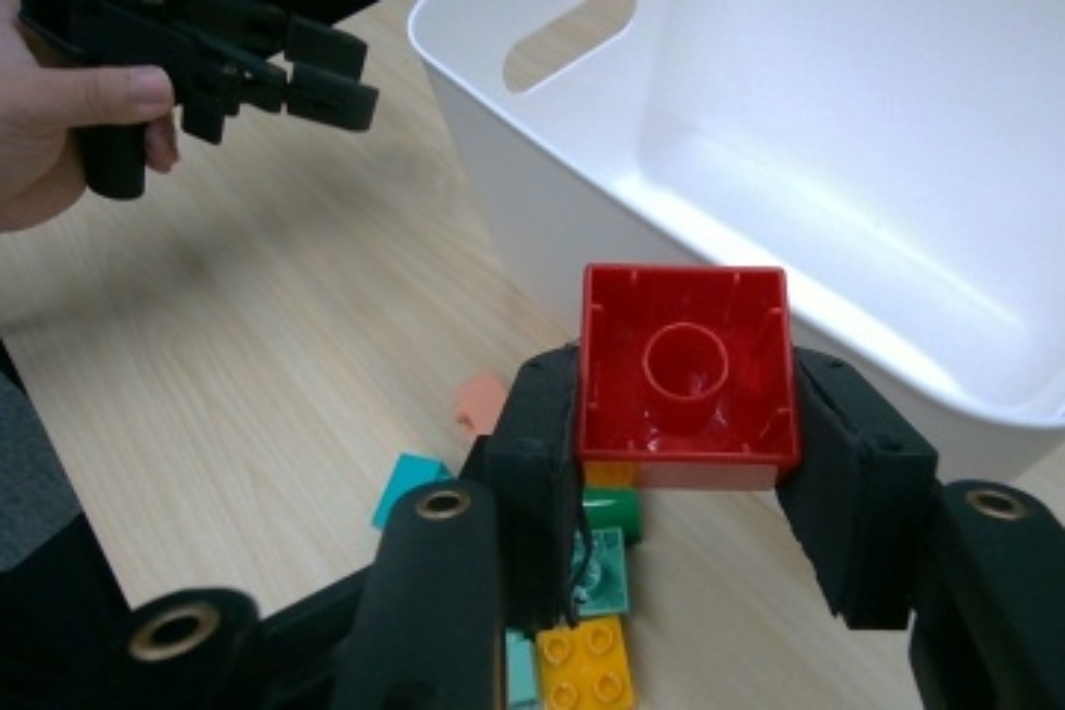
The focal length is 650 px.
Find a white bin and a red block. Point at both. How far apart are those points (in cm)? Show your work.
White bin: pixel (974, 155), depth ≈ 28.4 cm
Red block: pixel (687, 418), depth ≈ 9.6 cm
Gap across the image ≈ 17.7 cm
Depth gap = 28.4 - 9.6 = 18.8 cm
Total distance = √(gap across the image² + depth gap²) = √(17.7² + 18.8²) = 25.8 cm
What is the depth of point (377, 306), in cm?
35.1
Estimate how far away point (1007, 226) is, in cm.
29.0
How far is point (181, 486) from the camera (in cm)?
30.2
